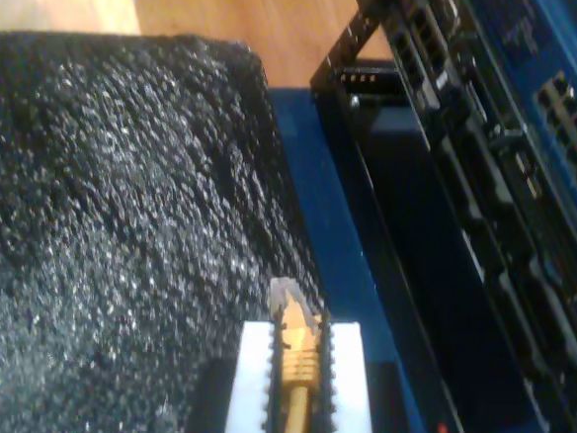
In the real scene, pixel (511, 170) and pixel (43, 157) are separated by 32.8 cm, point to point.
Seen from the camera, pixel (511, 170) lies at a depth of 40.0 cm.
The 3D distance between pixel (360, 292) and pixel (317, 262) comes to 7.8 cm.
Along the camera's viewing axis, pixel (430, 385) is 51.5 cm out.
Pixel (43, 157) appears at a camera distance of 44.1 cm.
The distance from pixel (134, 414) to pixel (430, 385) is 24.8 cm.
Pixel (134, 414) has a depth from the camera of 40.5 cm.
